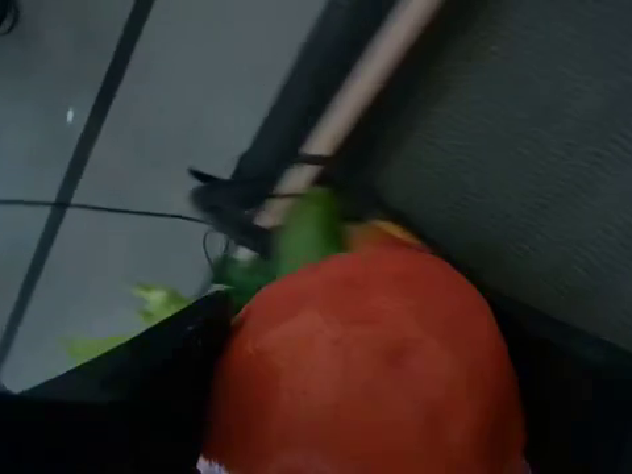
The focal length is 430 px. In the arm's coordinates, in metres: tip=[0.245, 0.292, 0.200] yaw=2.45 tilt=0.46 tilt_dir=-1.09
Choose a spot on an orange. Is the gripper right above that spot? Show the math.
Orange: pixel (357, 356)
Going straight down, the gripper lands at: (360, 315)
Offset right in the picture ≈ 0.011 m
Offset up in the picture ≈ 0.005 m, after correcting for the viewing angle (in raw pixels, the point is below the landing spot)
Picture right, in the arm's axes = (cos(yaw), sin(yaw)) = (cos(2.45), sin(2.45)) = (-0.770, 0.638)
Picture up, in the arm's axes = (-sin(yaw), cos(yaw)) = (-0.638, -0.770)
Move = offset right * picture right + offset up * picture up = 0.011 * (-0.770, 0.638) + 0.005 * (-0.638, -0.770) = (-0.012, 0.003) m
Goal = tip + move = (0.245, 0.292) + (-0.012, 0.003) = (0.233, 0.295) m
Distance to move = sqrt((-0.012)^2 + 0.003^2) = 0.012 m
Lined up (within 0.02 m)? 0.012 < 0.02, so yes
